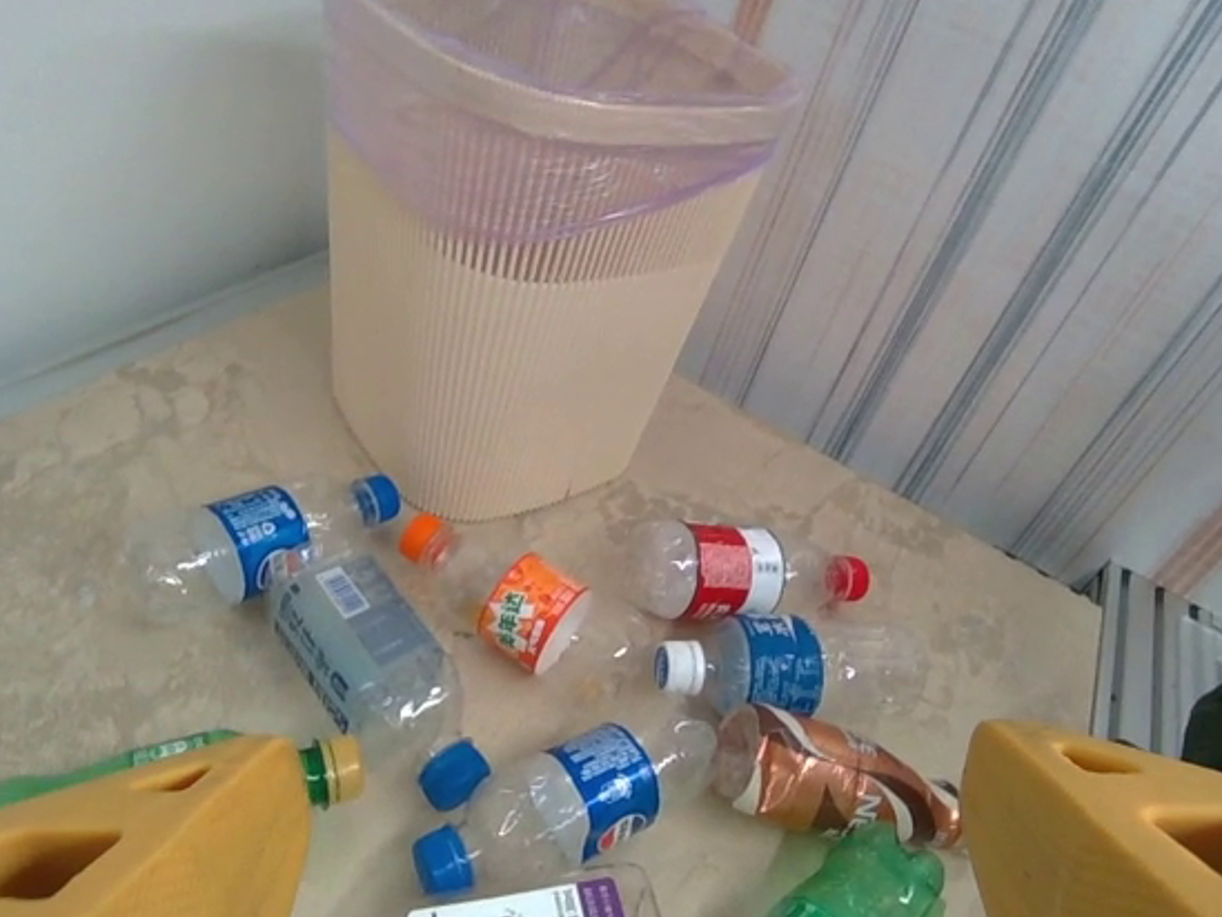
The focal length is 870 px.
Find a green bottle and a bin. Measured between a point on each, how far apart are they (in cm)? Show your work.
Green bottle: at (866, 911), depth ≈ 39.3 cm
Bin: at (550, 143), depth ≈ 41.0 cm
Difference in the image plane ≈ 38.4 cm
Depth difference = 41.0 - 39.3 = 1.7 cm
Distance = √(difference in the image plane² + depth difference²) = √(38.4² + 1.7²) = 38.4 cm
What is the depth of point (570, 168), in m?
0.424
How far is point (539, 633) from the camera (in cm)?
47.7
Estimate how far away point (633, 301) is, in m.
0.515
